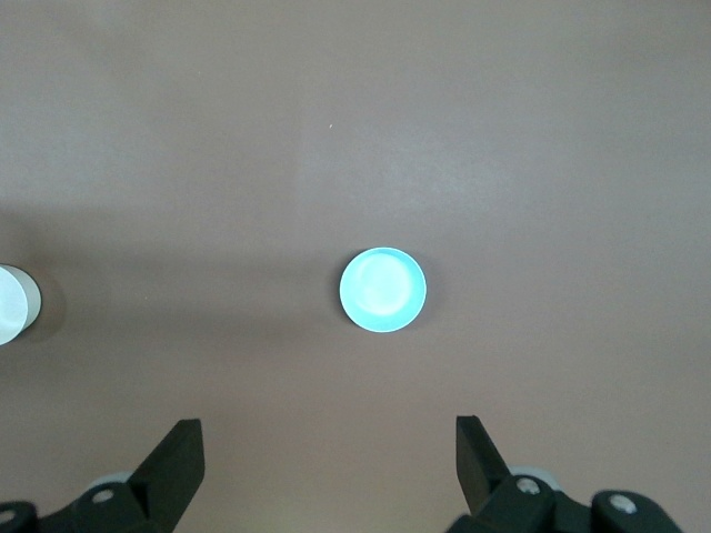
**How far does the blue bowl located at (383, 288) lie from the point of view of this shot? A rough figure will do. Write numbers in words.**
six hundred twenty-four millimetres

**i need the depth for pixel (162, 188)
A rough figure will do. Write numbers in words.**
six hundred twenty-two millimetres

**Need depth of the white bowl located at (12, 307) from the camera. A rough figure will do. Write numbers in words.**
five hundred seventy-six millimetres

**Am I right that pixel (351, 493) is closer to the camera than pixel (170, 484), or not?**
no

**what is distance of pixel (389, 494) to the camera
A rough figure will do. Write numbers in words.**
six hundred eighty-four millimetres

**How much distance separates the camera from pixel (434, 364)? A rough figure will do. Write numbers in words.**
six hundred fifty-eight millimetres

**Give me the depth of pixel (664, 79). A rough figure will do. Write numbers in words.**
six hundred eight millimetres

